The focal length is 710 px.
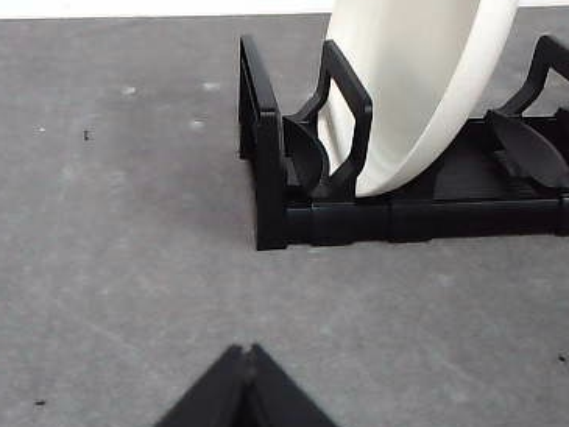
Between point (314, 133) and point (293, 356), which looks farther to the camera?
point (314, 133)

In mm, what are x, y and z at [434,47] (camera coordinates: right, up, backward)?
(77, 85, -372)

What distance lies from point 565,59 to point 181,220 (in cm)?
24.7

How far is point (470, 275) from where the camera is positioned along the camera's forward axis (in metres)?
0.358

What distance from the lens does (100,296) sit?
1.080 ft

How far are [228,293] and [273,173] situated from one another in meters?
0.064

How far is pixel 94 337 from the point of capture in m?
0.306

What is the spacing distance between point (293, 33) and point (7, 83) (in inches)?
10.45

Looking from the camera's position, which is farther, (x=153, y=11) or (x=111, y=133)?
(x=153, y=11)

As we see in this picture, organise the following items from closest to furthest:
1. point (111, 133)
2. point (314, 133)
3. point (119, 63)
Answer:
1. point (314, 133)
2. point (111, 133)
3. point (119, 63)

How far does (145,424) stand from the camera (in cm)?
26.7

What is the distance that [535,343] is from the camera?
0.318 metres

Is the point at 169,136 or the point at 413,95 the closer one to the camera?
the point at 413,95

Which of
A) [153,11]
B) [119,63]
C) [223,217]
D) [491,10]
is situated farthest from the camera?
[153,11]

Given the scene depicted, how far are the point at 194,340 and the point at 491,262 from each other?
0.160 metres

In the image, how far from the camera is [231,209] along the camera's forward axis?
401 mm

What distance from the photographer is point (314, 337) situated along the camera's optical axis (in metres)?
0.313

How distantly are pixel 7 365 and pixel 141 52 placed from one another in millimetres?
388

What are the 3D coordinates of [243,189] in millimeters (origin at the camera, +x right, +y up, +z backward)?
(-24, 14, -421)

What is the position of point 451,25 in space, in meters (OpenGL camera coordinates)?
(0.082, 0.093, -0.357)

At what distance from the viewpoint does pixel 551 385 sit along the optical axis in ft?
0.969

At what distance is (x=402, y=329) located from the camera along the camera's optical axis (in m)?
0.321

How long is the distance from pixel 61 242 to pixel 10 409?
0.115 m
